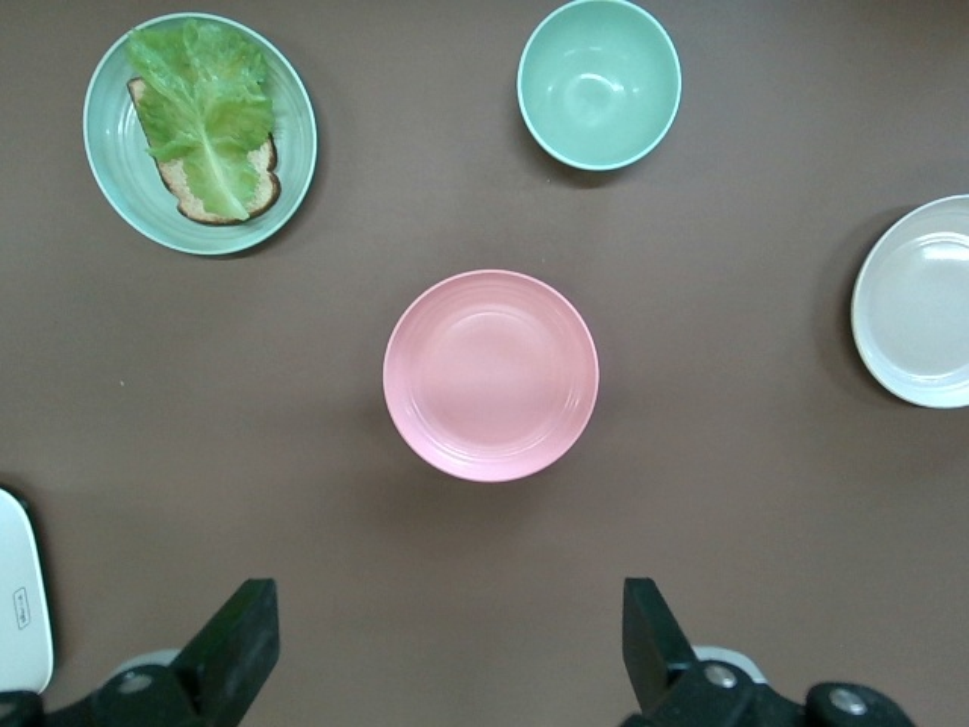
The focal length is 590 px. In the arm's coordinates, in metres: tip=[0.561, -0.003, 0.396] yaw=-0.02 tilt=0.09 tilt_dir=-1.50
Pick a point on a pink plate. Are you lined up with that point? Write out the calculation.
Pink plate: pixel (489, 364)
Going straight down, the gripper lands at: (474, 360)
Gap right in the picture: about 0.014 m
Gap up in the picture: about -0.004 m
Picture right, in the arm's axes = (cos(yaw), sin(yaw)) = (cos(-0.02), sin(-0.02)) = (1.000, -0.020)
Picture up, in the arm's axes = (-sin(yaw), cos(yaw)) = (0.020, 1.000)
Move = gap right * picture right + gap up * picture up = 0.014 * (1.000, -0.020) + (-0.004) * (0.020, 1.000) = (0.014, -0.004) m
Target = tip + move = (0.561, -0.003) + (0.014, -0.004) = (0.575, -0.007) m
Distance to move = sqrt(0.014^2 + (-0.004)^2) = 0.015 m
Lined up (within 0.02 m)? 0.015 < 0.02, so yes
